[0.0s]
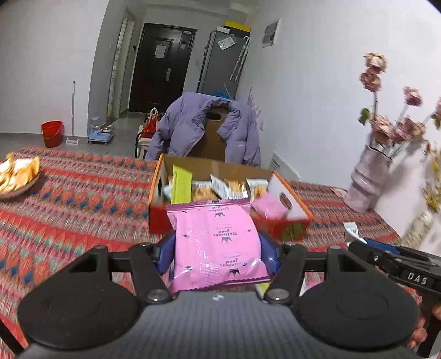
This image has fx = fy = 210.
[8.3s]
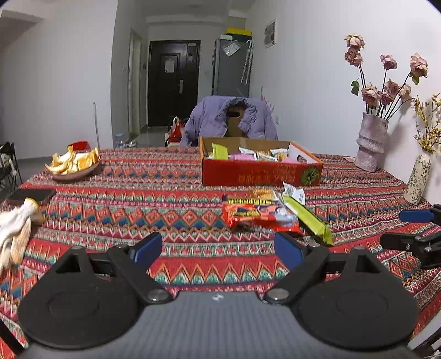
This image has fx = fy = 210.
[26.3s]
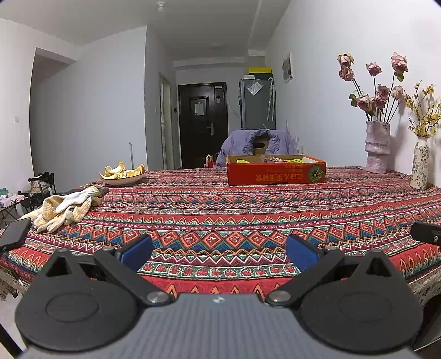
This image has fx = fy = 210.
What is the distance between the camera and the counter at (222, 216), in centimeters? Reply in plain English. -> Measured from the camera, the counter at (222, 216) is 41.4 centimetres away.
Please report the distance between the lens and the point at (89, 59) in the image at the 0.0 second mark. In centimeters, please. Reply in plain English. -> Along the camera's viewing axis, the point at (89, 59) in the image at the 0.0 second mark is 181.4 centimetres out.
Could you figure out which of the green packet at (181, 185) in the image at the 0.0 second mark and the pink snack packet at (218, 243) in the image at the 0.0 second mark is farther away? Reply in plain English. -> Between the green packet at (181, 185) in the image at the 0.0 second mark and the pink snack packet at (218, 243) in the image at the 0.0 second mark, the one lying at greater depth is the green packet.
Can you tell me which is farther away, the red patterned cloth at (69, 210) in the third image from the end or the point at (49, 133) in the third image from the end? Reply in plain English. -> Depth comparison of the red patterned cloth at (69, 210) in the third image from the end and the point at (49, 133) in the third image from the end: the farther is the point at (49, 133) in the third image from the end.
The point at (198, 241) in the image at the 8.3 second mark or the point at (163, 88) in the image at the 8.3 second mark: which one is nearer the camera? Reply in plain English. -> Of the point at (198, 241) in the image at the 8.3 second mark and the point at (163, 88) in the image at the 8.3 second mark, the one in front from the camera's view is the point at (198, 241) in the image at the 8.3 second mark.
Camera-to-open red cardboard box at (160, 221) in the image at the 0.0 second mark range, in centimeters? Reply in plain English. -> The open red cardboard box at (160, 221) in the image at the 0.0 second mark is at a depth of 33.9 centimetres.
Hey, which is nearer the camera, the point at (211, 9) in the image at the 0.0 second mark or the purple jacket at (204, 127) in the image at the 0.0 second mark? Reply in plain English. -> Comparing the point at (211, 9) in the image at the 0.0 second mark with the purple jacket at (204, 127) in the image at the 0.0 second mark, the nearer to the camera is the purple jacket at (204, 127) in the image at the 0.0 second mark.
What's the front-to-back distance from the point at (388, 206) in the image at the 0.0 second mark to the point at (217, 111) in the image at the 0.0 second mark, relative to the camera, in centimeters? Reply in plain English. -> The point at (217, 111) in the image at the 0.0 second mark is more remote from the camera than the point at (388, 206) in the image at the 0.0 second mark by 58.2 centimetres.
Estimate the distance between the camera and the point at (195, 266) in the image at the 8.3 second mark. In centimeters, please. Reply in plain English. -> The camera sees the point at (195, 266) in the image at the 8.3 second mark at a depth of 27.8 centimetres.
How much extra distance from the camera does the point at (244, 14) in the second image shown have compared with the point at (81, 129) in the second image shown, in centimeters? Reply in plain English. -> Behind the point at (81, 129) in the second image shown, at a greater camera distance, sits the point at (244, 14) in the second image shown, by 36.9 centimetres.
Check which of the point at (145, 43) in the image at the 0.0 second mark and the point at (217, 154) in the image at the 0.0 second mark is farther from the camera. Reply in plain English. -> Comparing how far the point at (145, 43) in the image at the 0.0 second mark and the point at (217, 154) in the image at the 0.0 second mark are from the camera, the farther is the point at (145, 43) in the image at the 0.0 second mark.
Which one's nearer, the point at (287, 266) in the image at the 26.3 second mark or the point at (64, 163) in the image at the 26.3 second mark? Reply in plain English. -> Between the point at (287, 266) in the image at the 26.3 second mark and the point at (64, 163) in the image at the 26.3 second mark, the one closer to the camera is the point at (287, 266) in the image at the 26.3 second mark.
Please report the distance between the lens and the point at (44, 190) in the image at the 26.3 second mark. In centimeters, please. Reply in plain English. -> Seen from the camera, the point at (44, 190) in the image at the 26.3 second mark lies at a depth of 167.0 centimetres.
